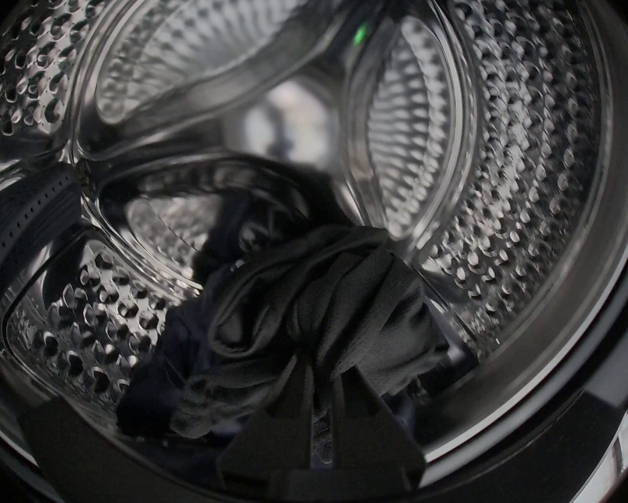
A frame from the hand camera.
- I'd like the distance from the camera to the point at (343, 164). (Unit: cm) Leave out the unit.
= 17.2
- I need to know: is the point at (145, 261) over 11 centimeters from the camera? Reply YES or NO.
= YES.
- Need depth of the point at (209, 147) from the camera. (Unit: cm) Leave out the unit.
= 14.3
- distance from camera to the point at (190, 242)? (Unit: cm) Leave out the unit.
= 21.1
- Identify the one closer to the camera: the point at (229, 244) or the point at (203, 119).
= point at (203, 119)
